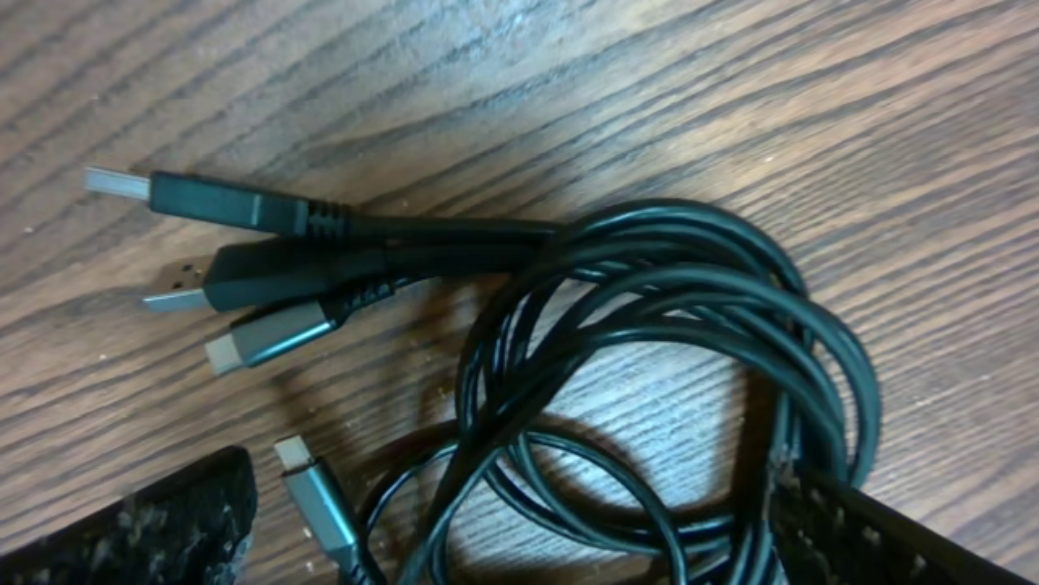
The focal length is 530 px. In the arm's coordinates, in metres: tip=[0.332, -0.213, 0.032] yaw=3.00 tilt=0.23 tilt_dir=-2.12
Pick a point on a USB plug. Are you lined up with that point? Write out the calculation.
USB plug: at (194, 199)
Going straight down, the gripper lands at: (506, 416)
Error right in the picture ≈ -0.065 m
Error up in the picture ≈ 0.048 m
Picture right, in the arm's axes = (cos(yaw), sin(yaw)) = (cos(3.00), sin(3.00)) = (-0.990, 0.141)
Picture up, in the arm's axes = (-sin(yaw), cos(yaw)) = (-0.141, -0.990)
Move = error right × picture right + error up × picture up = -0.065 × (-0.990, 0.141) + 0.048 × (-0.141, -0.990) = (0.058, -0.057) m
Target = tip + move = (0.332, -0.213) + (0.058, -0.057) = (0.390, -0.270) m
Distance to move = √(0.058² + (-0.057)²) = 0.081 m
Lined up (within 0.02 m)? 0.081 ≥ 0.02, so no
